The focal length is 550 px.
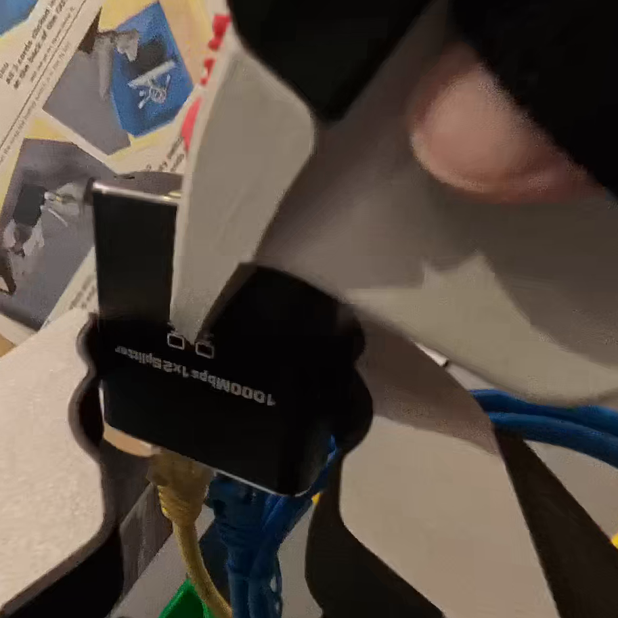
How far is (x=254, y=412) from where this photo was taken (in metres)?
0.105

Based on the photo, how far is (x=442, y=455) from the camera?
0.088 meters

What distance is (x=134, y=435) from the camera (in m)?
0.117

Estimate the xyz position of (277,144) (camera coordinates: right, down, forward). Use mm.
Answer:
(-4, -17, 61)

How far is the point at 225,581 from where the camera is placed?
45.6 centimetres

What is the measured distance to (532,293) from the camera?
66mm

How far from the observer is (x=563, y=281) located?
0.064m

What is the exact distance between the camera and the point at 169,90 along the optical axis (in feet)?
1.162

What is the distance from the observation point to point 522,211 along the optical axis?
2.49 inches

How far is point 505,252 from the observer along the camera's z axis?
0.065 m
